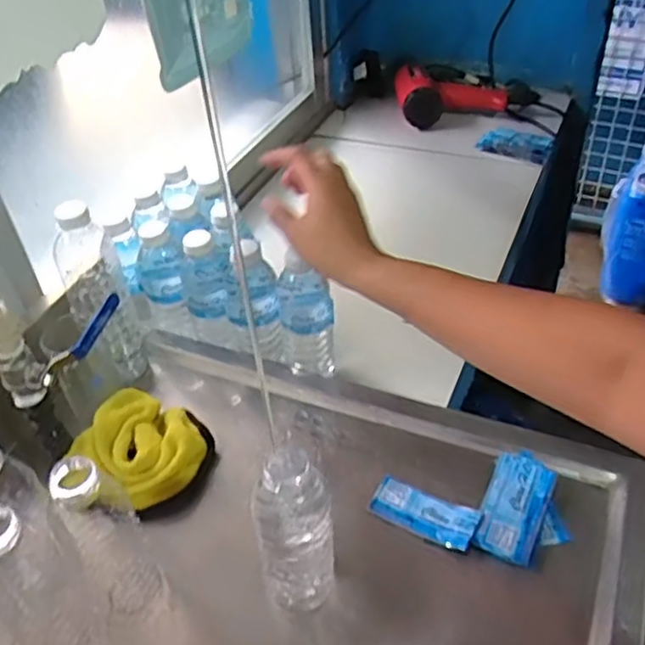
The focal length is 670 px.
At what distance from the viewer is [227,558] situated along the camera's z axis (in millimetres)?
593

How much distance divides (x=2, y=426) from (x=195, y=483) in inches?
8.20

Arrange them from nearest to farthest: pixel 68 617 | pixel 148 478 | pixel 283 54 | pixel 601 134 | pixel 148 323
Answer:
pixel 68 617, pixel 148 478, pixel 148 323, pixel 283 54, pixel 601 134

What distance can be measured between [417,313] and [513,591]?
0.250m

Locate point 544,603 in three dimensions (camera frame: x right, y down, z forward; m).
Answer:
(0.184, 0.233, 0.554)

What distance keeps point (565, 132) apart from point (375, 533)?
0.946 metres

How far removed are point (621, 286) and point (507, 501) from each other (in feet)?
5.362

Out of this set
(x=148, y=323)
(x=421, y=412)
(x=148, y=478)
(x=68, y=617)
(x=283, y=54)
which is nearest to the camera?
(x=68, y=617)

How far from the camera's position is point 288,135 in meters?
1.207

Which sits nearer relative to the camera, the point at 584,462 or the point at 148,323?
the point at 584,462

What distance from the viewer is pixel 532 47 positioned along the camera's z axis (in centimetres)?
128.3

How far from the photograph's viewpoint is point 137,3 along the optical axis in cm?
79.9

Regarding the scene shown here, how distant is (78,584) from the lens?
536 mm

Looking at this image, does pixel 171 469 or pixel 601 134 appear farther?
pixel 601 134

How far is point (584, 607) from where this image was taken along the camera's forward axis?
0.550 metres

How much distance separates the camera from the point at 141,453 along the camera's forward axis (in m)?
0.631

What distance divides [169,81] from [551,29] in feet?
2.513

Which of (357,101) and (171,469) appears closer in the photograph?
(171,469)

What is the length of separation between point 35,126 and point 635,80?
194.8cm

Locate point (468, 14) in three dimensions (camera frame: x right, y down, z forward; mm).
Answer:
(273, -577, 1254)

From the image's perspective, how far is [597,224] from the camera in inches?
92.10

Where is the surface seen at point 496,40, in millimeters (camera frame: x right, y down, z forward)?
(334, -543, 1286)

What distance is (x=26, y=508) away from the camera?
19.98 inches
